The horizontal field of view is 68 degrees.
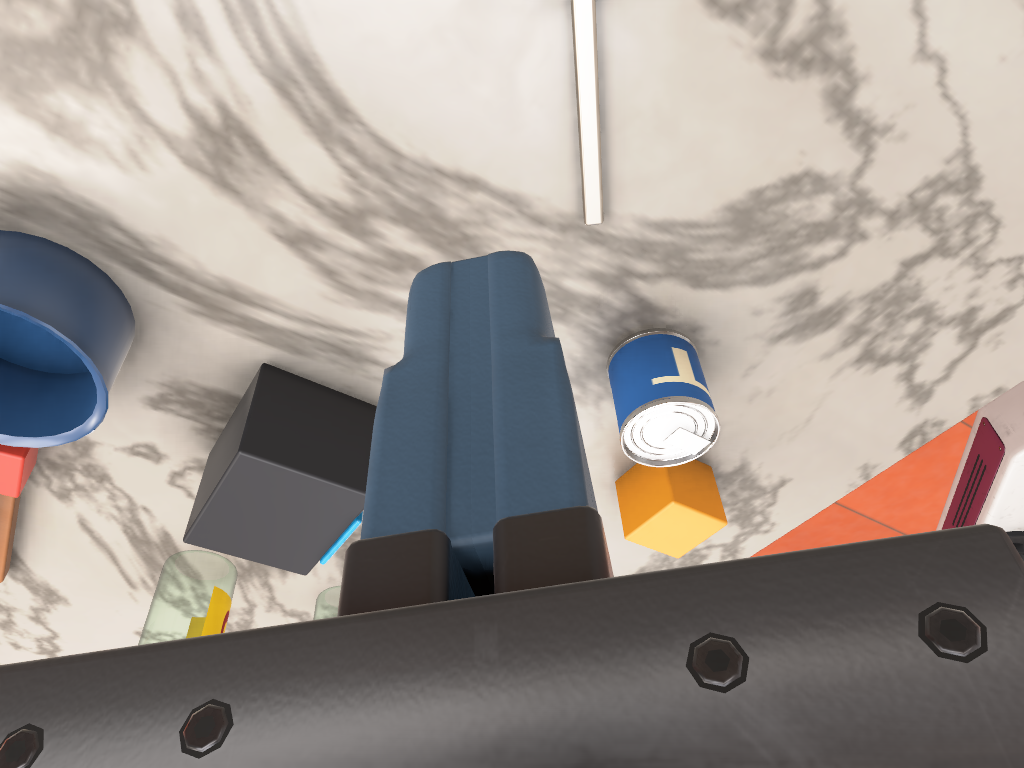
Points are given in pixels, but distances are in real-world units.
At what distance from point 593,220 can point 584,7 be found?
103 mm

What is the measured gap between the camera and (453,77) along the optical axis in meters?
0.34

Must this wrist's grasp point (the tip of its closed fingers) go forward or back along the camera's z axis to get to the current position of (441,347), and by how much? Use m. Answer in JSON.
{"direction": "back", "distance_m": 0.028}

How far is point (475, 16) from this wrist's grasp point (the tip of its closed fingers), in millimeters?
237

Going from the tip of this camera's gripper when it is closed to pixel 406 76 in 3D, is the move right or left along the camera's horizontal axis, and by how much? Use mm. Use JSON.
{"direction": "left", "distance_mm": 44}

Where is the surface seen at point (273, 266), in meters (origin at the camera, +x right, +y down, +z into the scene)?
(-0.126, -0.062, 0.402)

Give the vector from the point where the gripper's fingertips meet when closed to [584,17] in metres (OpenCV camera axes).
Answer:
(0.033, -0.144, 0.182)

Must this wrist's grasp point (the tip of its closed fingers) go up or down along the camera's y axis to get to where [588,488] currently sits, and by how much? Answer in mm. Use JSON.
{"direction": "down", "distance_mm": 19}

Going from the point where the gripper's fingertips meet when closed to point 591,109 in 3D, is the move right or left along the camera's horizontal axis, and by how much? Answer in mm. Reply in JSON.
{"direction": "right", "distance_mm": 39}

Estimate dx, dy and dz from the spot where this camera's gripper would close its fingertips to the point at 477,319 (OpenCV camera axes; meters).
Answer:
(-0.002, -0.002, -0.024)

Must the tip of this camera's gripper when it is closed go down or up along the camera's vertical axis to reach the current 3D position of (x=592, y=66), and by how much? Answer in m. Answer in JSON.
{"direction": "up", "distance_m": 0.130}

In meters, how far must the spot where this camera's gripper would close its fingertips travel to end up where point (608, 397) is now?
0.36

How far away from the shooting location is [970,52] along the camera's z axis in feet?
1.10

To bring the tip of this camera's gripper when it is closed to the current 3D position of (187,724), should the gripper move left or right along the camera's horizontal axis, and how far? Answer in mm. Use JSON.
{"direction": "left", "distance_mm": 25}

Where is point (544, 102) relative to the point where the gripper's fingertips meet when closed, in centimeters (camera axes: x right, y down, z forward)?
(1.8, -12.1, 21.4)

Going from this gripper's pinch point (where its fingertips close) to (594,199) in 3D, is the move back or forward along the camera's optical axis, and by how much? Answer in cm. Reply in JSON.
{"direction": "forward", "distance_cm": 24.4}

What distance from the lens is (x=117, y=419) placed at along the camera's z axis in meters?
0.48

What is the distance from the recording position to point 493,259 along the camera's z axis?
0.376ft
